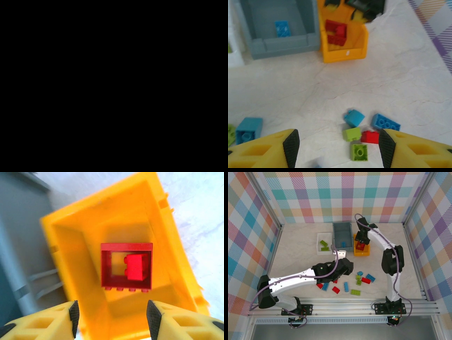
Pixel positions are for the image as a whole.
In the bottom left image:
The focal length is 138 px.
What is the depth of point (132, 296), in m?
0.202
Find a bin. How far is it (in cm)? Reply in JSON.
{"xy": [80, 259], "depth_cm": 17.2}
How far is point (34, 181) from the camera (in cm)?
18.0
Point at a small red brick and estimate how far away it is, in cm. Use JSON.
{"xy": [134, 267], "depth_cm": 16.7}
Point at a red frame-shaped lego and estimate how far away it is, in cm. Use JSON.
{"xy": [108, 270], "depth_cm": 19.7}
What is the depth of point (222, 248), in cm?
17.8
